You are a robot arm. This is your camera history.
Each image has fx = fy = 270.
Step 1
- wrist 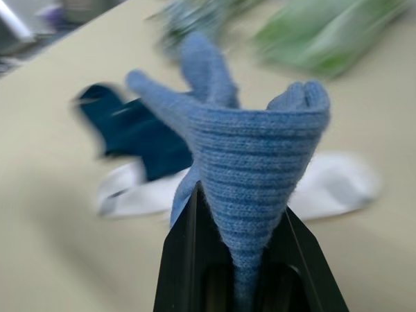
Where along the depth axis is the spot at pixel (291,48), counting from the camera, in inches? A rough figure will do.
16 inches
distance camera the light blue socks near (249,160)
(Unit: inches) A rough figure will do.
2 inches
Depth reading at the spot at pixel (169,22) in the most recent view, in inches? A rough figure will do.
17 inches
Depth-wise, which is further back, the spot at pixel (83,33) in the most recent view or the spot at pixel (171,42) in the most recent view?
The spot at pixel (83,33) in the most recent view
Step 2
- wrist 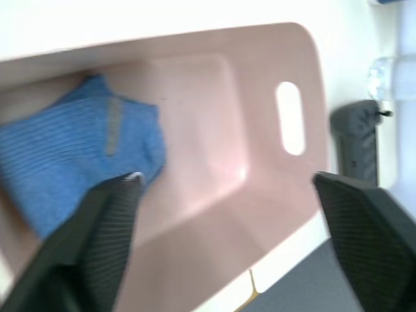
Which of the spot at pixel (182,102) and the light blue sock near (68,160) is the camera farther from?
The spot at pixel (182,102)
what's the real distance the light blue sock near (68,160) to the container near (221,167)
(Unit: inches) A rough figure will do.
6 inches
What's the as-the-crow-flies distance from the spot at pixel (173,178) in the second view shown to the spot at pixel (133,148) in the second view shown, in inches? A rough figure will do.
3 inches
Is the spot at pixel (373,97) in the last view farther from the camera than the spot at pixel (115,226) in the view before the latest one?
Yes
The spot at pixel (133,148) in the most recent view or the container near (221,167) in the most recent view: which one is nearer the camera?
The spot at pixel (133,148) in the most recent view
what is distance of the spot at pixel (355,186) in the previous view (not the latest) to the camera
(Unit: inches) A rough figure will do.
11 inches
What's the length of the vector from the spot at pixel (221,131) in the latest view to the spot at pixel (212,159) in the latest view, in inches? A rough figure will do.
1 inch
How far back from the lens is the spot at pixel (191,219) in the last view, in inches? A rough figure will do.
10 inches
